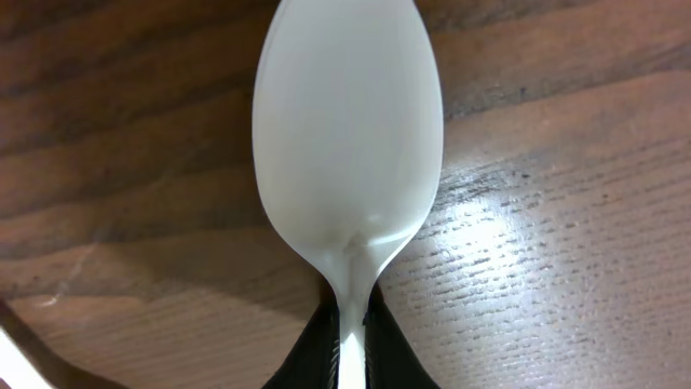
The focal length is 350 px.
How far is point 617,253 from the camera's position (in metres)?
0.087

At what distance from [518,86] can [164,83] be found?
6.8cm

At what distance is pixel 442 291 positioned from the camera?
9.3cm

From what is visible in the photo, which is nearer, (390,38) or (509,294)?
(390,38)

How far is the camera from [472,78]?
0.066m

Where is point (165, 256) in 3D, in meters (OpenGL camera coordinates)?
(-0.045, -0.015, -0.087)

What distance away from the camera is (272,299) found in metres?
0.094

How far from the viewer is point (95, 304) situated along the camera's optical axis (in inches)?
3.72

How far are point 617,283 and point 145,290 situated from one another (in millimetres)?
125

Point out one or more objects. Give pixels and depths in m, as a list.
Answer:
- white plastic spoon [348,129]: 0.067 m

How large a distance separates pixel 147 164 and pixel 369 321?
59 mm

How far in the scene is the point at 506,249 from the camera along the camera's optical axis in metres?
0.086

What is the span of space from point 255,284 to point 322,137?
0.149 ft

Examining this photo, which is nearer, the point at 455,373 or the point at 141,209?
the point at 141,209

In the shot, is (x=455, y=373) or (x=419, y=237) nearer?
(x=419, y=237)

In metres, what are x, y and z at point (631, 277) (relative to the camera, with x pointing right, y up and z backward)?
(0.074, -0.021, -0.090)

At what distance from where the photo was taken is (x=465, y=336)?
0.101 m

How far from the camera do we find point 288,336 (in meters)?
0.101
